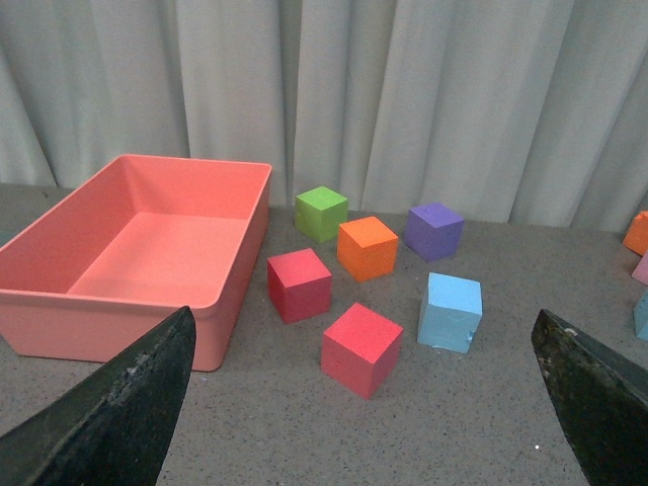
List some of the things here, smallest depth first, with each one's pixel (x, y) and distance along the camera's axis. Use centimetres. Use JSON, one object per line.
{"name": "pink cube", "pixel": [360, 348], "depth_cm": 38.7}
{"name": "light blue cube", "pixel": [451, 310], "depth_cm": 43.6}
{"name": "pink cube", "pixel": [300, 286], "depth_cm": 46.4}
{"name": "light blue cube", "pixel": [641, 309], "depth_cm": 52.1}
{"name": "orange cube", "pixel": [367, 248], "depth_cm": 53.3}
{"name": "purple cube", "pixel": [432, 231], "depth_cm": 58.5}
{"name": "pink cube", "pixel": [640, 273], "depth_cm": 60.0}
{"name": "green cube", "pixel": [319, 213], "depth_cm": 61.1}
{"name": "pink plastic bin", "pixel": [146, 238], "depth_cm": 61.9}
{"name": "orange cube", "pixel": [636, 238], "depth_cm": 66.4}

